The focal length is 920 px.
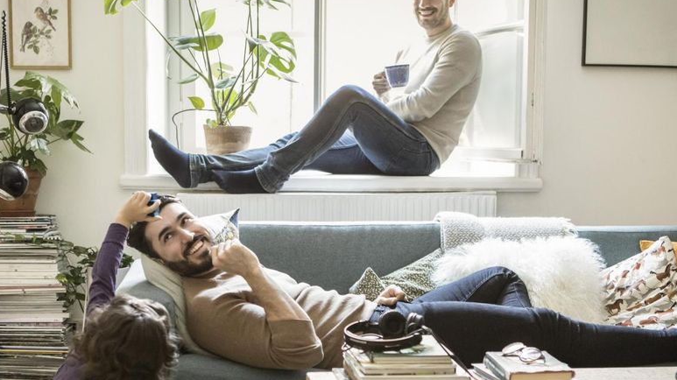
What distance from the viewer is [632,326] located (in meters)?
2.88

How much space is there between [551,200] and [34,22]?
235 cm

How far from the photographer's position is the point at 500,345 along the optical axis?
8.33ft

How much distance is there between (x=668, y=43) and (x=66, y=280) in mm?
2775

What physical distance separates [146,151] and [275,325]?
171 cm

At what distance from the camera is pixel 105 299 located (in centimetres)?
221

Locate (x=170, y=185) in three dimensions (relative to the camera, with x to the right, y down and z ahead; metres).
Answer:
(-0.70, -0.02, 3.80)

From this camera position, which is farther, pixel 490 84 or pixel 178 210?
pixel 490 84

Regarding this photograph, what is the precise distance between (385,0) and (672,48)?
1311mm

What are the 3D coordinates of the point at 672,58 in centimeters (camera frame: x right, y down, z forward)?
(148, -58, 414)

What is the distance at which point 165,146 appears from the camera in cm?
353

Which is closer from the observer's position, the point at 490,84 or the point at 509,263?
the point at 509,263

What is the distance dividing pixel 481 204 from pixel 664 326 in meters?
1.12

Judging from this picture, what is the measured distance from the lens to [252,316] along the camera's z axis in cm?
245

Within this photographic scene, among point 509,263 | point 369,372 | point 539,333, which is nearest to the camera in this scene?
point 369,372

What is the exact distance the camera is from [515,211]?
406 cm

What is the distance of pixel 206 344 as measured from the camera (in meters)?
2.57

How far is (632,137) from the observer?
13.7 feet

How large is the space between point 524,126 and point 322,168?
0.87 m

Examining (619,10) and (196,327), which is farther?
(619,10)

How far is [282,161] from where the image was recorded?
361 cm

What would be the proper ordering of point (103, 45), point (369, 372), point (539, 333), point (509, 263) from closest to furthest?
1. point (369, 372)
2. point (539, 333)
3. point (509, 263)
4. point (103, 45)

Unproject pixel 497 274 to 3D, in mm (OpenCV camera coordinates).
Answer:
(498, 264, 2877)
